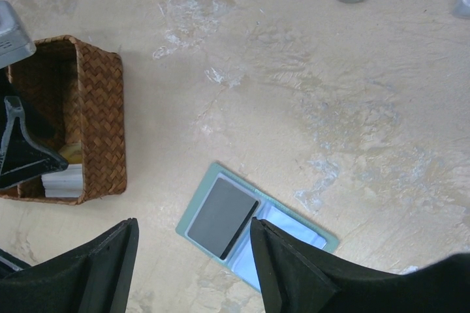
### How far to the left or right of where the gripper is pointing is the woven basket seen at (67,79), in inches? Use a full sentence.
The off-center distance of the woven basket from the gripper centerline is 7.2 inches left.

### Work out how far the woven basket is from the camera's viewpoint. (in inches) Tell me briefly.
The woven basket sits 16.1 inches from the camera.

